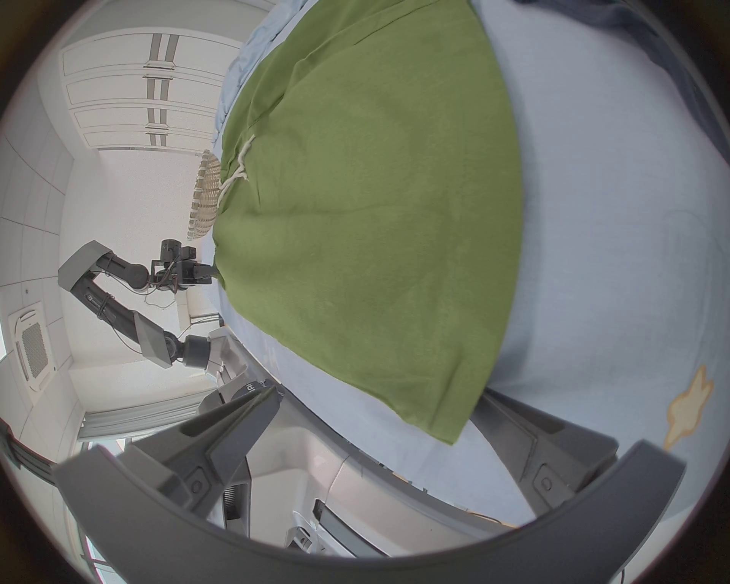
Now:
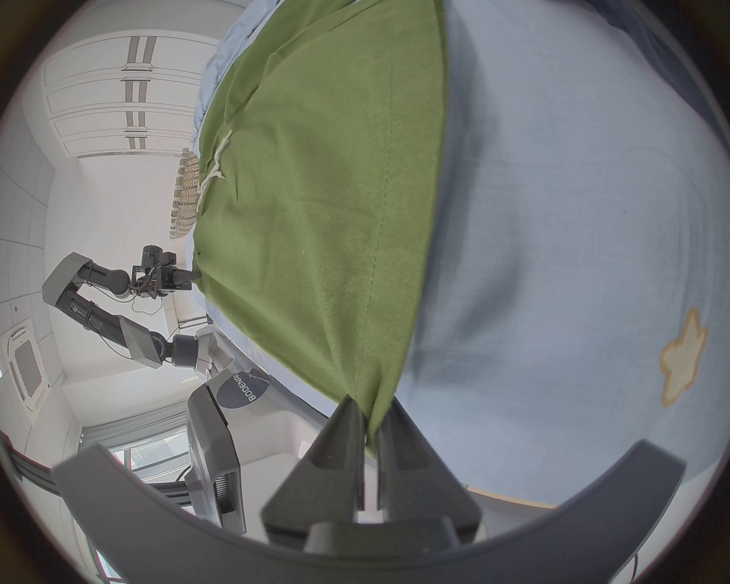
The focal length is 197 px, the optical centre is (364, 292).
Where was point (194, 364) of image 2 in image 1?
[205, 366]
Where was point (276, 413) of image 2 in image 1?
[291, 428]
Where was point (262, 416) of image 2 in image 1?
[276, 429]
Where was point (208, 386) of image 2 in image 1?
[220, 393]
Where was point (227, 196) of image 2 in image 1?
[249, 199]
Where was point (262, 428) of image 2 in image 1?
[276, 442]
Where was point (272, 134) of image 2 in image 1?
[301, 145]
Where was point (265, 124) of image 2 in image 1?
[294, 134]
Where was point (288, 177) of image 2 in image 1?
[320, 195]
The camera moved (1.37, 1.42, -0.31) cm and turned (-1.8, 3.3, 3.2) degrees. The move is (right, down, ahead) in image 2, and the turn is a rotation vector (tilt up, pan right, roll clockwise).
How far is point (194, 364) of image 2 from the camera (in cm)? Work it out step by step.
In image 1: (205, 366)
Lens distortion: too large to triangulate
Estimated depth ≈ 37.4 cm
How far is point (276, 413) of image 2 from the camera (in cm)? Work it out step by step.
In image 1: (291, 428)
Lens distortion: too large to triangulate
Estimated depth ≈ 18.3 cm
